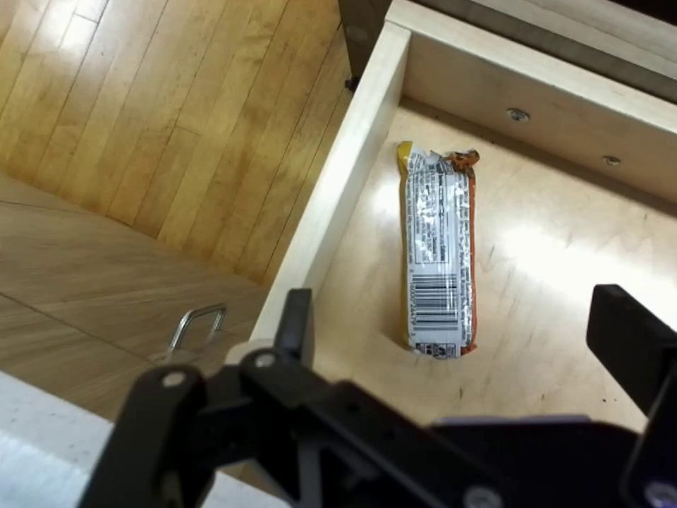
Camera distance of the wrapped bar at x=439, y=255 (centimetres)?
28.7 cm, roughly.
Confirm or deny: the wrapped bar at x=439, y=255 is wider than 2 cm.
yes
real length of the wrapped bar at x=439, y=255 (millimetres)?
118 mm, roughly.
